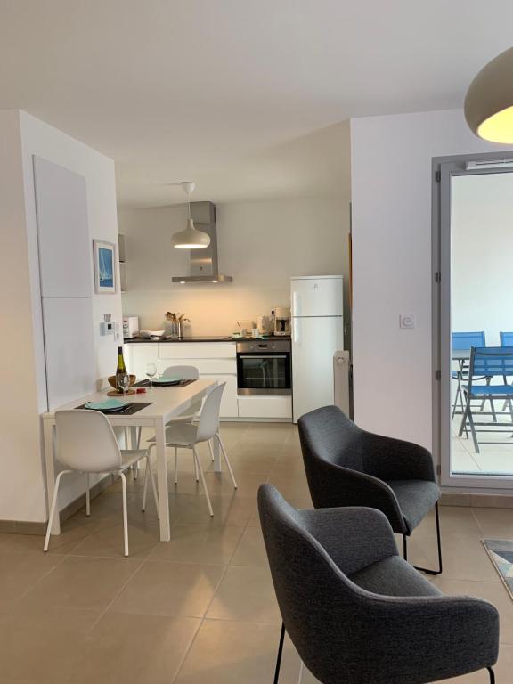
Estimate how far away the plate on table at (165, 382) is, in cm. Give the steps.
Endpoints: (151, 380), (183, 380)
Physical size: about 24.6 cm
Size in pixels = 183 - 151 = 32 px
Focal length: about 550 px
Depth = focal length * physical size / size in pixels = 550 * 24.6 / 32 = 422.8 cm
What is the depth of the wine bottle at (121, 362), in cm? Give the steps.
Endpoints: (118, 346), (123, 373)
Physical size: about 19.8 cm
Size in pixels = sqrt((123 - 118)^2 + (373 - 346)^2) = 27 px
Depth = focal length * physical size / size in pixels = 550 * 19.8 / 27 = 403.3 cm
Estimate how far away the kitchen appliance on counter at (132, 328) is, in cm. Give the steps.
Endpoints: (130, 315), (130, 338)
Physical size: about 28.4 cm
Size in pixels = 338 - 315 = 23 px
Depth = focal length * physical size / size in pixels = 550 * 28.4 / 23 = 679.1 cm
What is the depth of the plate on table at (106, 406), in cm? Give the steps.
Endpoints: (84, 408), (129, 402)
Physical size: about 28.2 cm
Size in pixels = sqrt((129 - 84)^2 + (408 - 402)^2) = 45 px
Depth = focal length * physical size / size in pixels = 550 * 28.2 / 45 = 344.7 cm
